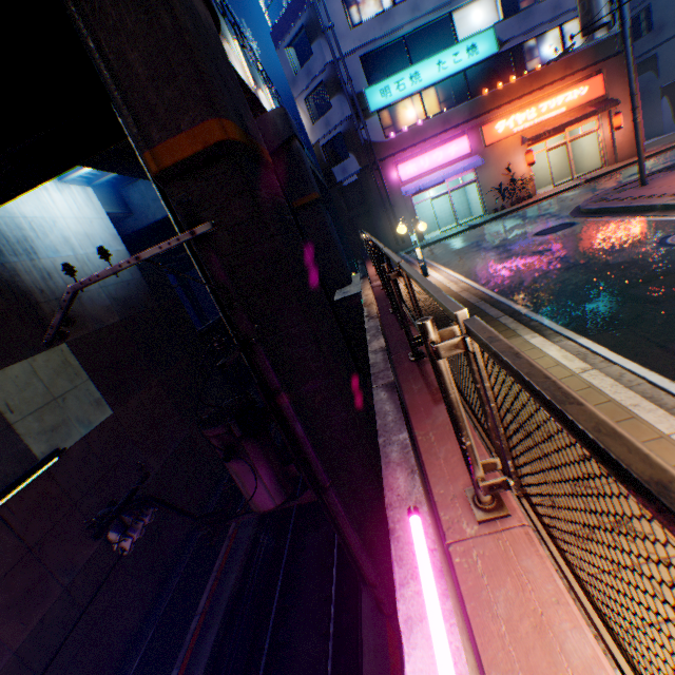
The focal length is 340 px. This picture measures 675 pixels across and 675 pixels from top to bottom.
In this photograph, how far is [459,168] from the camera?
68.7 feet

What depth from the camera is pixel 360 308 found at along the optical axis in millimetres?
20203

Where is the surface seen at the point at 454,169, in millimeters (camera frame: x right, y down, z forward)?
(7376, -10646, 21359)

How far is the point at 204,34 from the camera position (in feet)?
18.9

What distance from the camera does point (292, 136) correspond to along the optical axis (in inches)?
670

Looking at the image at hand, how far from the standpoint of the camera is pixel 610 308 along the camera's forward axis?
241 inches

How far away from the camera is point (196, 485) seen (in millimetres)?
15570

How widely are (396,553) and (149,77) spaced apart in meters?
6.87

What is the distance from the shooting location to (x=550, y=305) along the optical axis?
7188mm

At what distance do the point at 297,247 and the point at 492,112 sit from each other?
2020cm

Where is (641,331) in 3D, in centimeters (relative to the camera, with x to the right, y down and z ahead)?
(465, -9, 516)

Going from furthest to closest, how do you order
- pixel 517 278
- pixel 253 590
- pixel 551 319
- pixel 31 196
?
pixel 31 196, pixel 253 590, pixel 517 278, pixel 551 319

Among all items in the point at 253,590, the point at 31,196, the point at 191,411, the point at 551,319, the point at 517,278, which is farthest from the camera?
the point at 191,411

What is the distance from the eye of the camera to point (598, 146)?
21094 millimetres

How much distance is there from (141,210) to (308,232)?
355 inches

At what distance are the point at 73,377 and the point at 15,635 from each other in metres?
6.97

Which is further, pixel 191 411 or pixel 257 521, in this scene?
pixel 191 411

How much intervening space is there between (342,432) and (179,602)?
9687mm

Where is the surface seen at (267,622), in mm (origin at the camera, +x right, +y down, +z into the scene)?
(-2232, 9081, 10742)

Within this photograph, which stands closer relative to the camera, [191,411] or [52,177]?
[52,177]

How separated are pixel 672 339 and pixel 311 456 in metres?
5.42

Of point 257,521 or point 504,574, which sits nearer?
point 504,574

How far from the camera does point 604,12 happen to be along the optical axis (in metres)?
11.0
